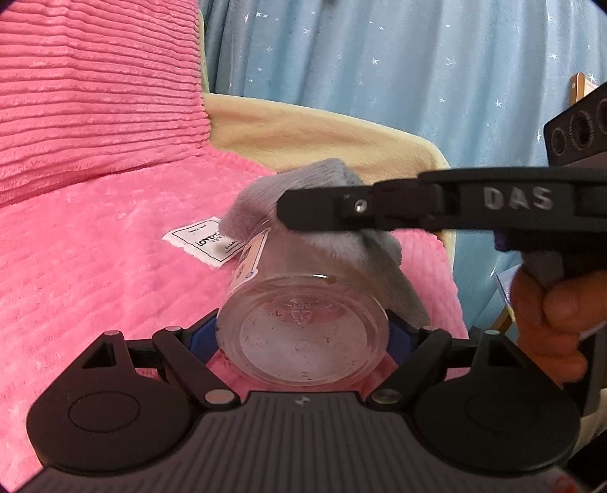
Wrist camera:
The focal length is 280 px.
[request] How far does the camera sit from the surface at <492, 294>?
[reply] 63.0 centimetres
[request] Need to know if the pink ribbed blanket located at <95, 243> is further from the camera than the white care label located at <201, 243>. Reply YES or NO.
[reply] NO
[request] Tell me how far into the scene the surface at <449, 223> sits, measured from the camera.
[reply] 7.6 centimetres
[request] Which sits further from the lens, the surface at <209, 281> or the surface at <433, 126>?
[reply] the surface at <433, 126>
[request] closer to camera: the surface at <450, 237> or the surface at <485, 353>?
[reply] the surface at <485, 353>
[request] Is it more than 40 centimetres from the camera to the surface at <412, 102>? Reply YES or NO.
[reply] YES
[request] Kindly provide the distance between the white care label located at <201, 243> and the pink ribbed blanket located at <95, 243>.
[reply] 10.7 centimetres
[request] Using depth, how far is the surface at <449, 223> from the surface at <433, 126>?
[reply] 60.7 centimetres
